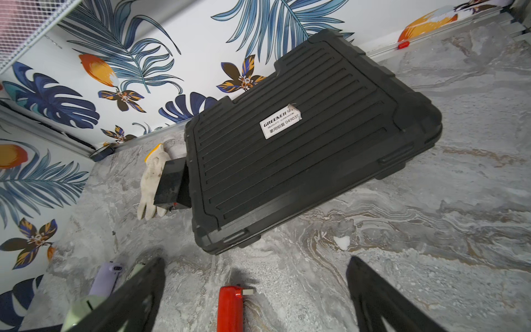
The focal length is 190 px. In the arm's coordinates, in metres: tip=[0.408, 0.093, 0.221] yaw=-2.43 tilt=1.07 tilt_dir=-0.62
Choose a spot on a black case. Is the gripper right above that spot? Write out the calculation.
Black case: pixel (369, 123)
Where the gripper would land: (318, 279)
Offset right in the image ≈ 0.104 m
Offset up in the image ≈ 0.163 m
Image right, in the arm's axes = (cos(yaw), sin(yaw)) = (cos(-2.43), sin(-2.43)) = (-0.757, -0.653)
Image up, in the arm's axes = (-sin(yaw), cos(yaw)) = (0.653, -0.757)
Move = offset right * image right + offset up * image up = 0.104 * (-0.757, -0.653) + 0.163 * (0.653, -0.757) = (0.028, -0.191) m
Target = tip + move = (0.408, 0.093) + (0.028, -0.191) = (0.436, -0.098) m
Distance to move = sqrt(0.028^2 + (-0.191)^2) = 0.193 m
Lined up (within 0.02 m)? 0.193 >= 0.02, so no
